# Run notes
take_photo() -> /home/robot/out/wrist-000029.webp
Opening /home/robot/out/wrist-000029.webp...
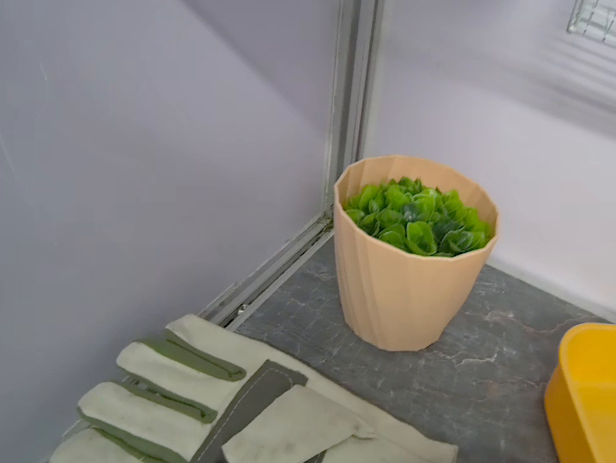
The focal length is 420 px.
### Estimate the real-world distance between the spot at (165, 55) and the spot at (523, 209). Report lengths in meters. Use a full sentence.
The real-world distance between the spot at (165, 55) and the spot at (523, 209) is approximately 0.363m.

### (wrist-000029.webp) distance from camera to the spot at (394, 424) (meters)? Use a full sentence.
From where the picture was taken, the spot at (394, 424) is about 0.313m away.

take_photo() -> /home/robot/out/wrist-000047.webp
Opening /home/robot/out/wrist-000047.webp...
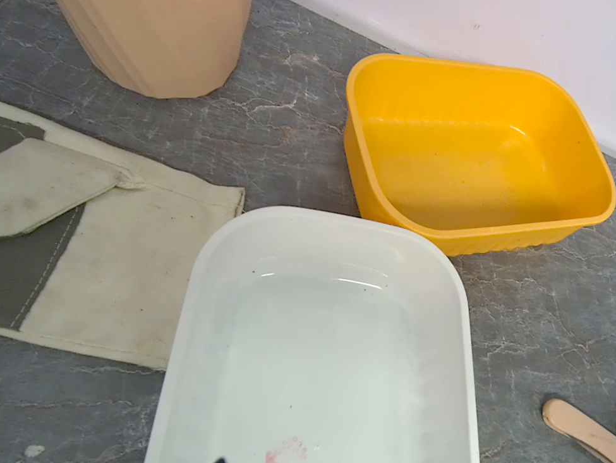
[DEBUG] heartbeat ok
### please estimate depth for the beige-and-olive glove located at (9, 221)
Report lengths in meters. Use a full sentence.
Relative to the camera, the beige-and-olive glove located at (9, 221) sits at a depth of 0.306m.

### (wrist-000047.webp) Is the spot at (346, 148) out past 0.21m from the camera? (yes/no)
yes

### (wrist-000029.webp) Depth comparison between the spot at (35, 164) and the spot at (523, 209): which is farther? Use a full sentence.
Of the pair the spot at (35, 164) and the spot at (523, 209), the one farther out is the spot at (523, 209).

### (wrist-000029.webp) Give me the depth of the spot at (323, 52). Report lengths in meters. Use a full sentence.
The spot at (323, 52) sits 0.449m from the camera.

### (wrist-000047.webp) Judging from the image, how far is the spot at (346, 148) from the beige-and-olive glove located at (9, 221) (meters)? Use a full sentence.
As the crow flies, the spot at (346, 148) to the beige-and-olive glove located at (9, 221) is 0.221m.

